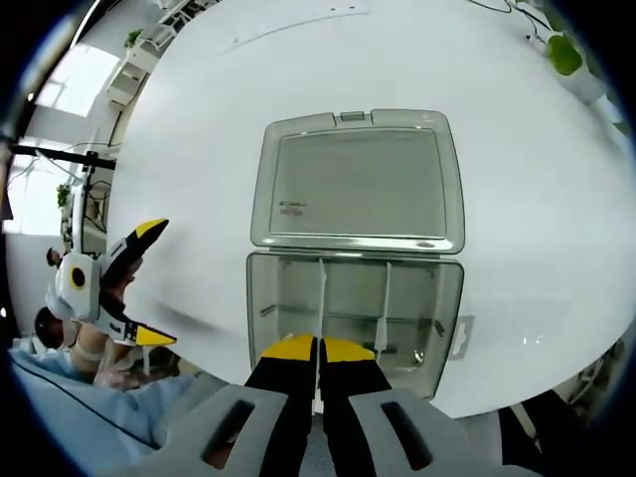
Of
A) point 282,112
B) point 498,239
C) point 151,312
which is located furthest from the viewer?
point 151,312

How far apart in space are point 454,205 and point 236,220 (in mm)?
212

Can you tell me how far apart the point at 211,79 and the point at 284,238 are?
0.345 metres

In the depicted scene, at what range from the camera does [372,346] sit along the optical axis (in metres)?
0.176

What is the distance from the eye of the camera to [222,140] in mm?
233

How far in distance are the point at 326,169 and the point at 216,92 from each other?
26.5 centimetres

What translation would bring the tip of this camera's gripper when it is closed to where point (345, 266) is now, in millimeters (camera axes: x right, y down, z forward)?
(20, -41, 58)

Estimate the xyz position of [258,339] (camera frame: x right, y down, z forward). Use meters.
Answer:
(-0.053, 0.085, 0.168)

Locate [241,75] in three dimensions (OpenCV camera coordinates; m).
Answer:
(-0.118, -0.260, 0.231)

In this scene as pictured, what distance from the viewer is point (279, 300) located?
0.203 m

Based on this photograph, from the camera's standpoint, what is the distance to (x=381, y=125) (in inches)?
5.87

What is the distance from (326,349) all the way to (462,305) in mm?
140

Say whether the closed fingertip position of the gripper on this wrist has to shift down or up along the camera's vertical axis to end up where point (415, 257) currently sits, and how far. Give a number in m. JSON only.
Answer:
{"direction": "up", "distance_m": 0.052}

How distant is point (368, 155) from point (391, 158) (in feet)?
0.060

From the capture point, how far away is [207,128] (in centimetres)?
24.5

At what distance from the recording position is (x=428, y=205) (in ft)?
0.455

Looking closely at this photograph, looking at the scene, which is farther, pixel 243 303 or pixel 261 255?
pixel 243 303

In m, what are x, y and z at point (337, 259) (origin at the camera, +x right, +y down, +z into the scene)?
(0.017, 0.014, 0.186)

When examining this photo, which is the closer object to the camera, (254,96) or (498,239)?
(498,239)

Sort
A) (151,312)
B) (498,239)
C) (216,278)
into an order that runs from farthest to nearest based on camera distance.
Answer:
(151,312) → (216,278) → (498,239)

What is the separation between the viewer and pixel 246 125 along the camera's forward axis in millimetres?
221

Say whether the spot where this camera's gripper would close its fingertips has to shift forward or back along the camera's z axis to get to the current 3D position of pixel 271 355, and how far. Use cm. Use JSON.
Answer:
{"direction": "back", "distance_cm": 4.4}

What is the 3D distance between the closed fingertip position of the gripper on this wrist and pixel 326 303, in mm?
64

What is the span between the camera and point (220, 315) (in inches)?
9.09

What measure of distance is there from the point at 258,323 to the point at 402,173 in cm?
17.2

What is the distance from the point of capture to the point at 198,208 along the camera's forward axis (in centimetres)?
24.3

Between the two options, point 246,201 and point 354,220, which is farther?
point 246,201
